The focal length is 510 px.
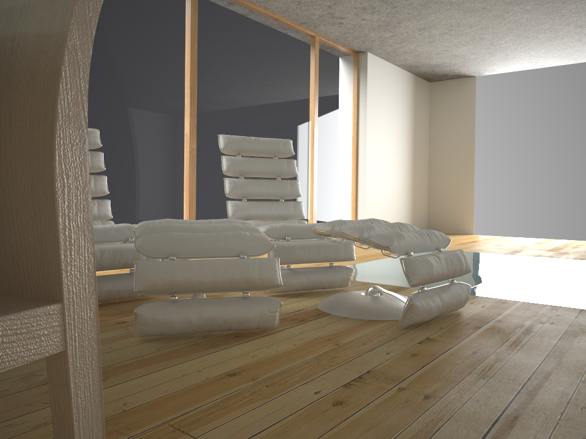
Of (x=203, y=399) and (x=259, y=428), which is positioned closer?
(x=259, y=428)

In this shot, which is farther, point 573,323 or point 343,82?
point 343,82

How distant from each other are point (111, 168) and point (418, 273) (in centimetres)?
259

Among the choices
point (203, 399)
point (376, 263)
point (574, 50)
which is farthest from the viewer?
point (574, 50)

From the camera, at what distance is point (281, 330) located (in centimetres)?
207

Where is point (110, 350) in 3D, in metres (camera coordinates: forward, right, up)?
(1.78, -0.64, -0.51)

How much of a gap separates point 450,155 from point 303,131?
3346 millimetres

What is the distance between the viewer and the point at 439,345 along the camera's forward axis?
189 centimetres

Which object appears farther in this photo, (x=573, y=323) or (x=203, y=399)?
(x=573, y=323)

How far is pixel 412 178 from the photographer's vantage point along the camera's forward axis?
777cm

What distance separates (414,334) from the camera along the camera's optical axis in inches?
80.6

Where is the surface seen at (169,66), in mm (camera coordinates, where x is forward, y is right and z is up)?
(4200, -1026, 1146)

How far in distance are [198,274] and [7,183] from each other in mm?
1421

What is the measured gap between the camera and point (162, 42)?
4142 mm

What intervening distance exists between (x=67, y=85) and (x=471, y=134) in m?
8.00

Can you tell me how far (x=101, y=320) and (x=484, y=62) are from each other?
6.42 m

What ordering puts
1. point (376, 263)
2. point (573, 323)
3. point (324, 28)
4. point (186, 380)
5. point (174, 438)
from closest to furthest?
1. point (174, 438)
2. point (186, 380)
3. point (573, 323)
4. point (376, 263)
5. point (324, 28)

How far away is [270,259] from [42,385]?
91 cm

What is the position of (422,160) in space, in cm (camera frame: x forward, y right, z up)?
(808, 206, 69)

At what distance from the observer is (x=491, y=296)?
113 inches

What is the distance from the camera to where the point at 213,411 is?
129 centimetres

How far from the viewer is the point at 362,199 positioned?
6.63 meters

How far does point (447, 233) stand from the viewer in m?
8.10
